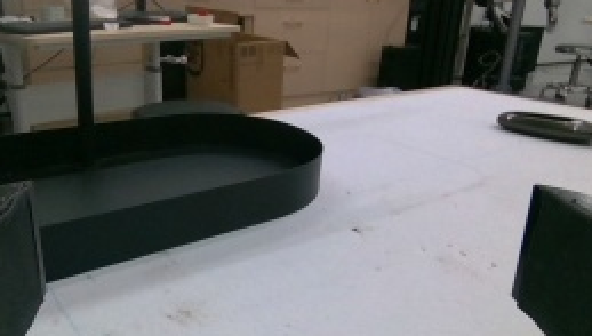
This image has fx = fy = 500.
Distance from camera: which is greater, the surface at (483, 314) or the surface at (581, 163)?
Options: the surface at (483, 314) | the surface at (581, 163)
the surface at (581, 163)

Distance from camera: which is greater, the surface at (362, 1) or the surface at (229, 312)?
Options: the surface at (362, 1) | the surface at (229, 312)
the surface at (362, 1)

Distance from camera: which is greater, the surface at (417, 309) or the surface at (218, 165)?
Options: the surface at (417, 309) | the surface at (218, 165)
the surface at (218, 165)

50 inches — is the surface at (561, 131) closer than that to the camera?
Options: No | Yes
Yes

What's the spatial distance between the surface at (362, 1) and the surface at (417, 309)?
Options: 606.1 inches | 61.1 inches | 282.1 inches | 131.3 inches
131.3 inches

